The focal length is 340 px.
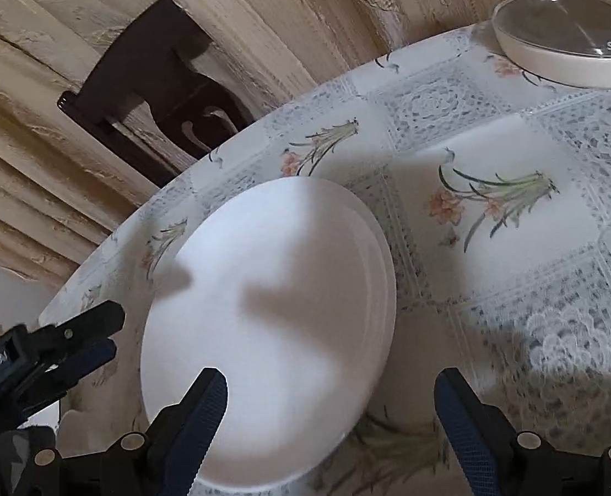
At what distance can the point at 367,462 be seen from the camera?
14.0 cm

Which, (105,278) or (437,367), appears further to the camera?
(105,278)

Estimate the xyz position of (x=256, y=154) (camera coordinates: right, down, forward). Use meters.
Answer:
(-0.049, -0.092, 0.325)

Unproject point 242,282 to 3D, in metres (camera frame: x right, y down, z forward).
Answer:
(-0.047, 0.025, 0.251)

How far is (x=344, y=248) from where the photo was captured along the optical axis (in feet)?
0.70

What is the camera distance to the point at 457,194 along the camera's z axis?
186 mm

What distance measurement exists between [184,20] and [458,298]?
1.848 ft

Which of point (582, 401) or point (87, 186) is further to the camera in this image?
point (87, 186)

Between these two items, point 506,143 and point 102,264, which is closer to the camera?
point 506,143

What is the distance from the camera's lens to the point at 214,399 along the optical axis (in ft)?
0.33

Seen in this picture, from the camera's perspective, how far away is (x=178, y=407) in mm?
87

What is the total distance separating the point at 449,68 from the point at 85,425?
1.406ft

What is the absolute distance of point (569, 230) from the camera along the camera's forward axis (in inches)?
5.38

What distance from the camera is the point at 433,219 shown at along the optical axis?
0.613 feet

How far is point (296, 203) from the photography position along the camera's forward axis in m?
0.23

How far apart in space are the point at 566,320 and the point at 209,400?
6.05 inches

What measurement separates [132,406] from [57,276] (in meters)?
0.98
